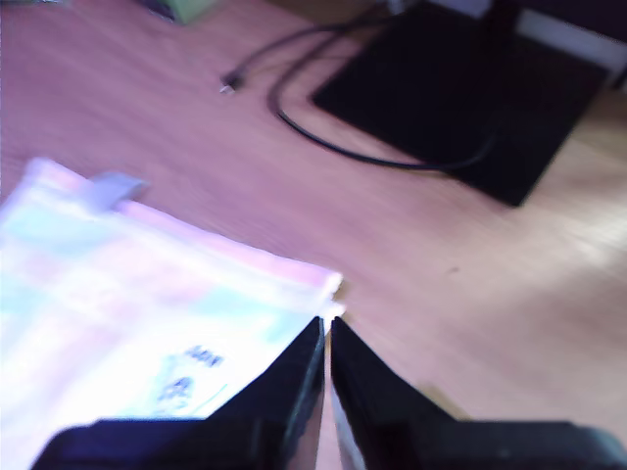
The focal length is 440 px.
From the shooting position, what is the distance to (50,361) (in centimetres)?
25.2

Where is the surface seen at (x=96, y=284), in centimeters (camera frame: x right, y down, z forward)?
(-14.0, 2.9, 27.9)

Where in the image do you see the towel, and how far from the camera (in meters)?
[148,313], 0.267 meters

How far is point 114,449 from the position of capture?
5.3cm

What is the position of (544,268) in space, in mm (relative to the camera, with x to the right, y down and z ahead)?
(140, 20, 279)

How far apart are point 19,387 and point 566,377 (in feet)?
0.980

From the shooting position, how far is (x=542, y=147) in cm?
32.7

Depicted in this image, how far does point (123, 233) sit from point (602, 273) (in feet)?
1.013

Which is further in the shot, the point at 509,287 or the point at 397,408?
the point at 509,287

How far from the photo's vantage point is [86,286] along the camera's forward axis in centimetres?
27.8

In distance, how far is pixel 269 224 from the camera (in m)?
0.302

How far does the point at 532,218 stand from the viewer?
0.985 ft

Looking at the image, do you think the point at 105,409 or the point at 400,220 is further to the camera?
the point at 400,220

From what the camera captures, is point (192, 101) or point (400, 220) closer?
point (400, 220)

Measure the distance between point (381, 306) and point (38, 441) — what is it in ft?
0.643

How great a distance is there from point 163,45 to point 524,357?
1.298 ft

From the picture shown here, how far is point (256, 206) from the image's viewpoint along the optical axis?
0.311m

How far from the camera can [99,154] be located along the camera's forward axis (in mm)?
340
